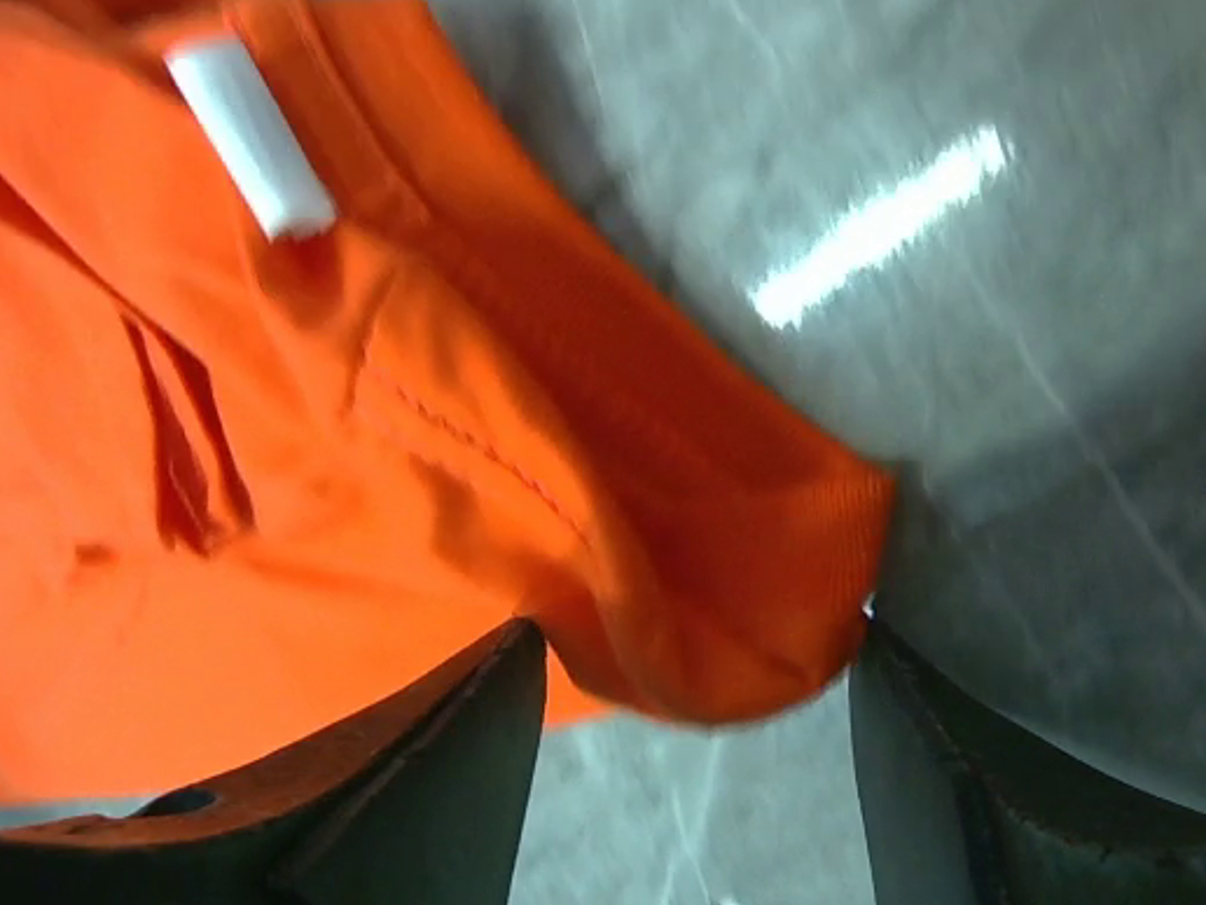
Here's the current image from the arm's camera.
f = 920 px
The small white tag has a depth from the camera of 12.5 centimeters.
Edge to edge, the small white tag spans 1.0 centimeters.
Looking through the camera, the orange cloth is about 18.6 centimeters away.
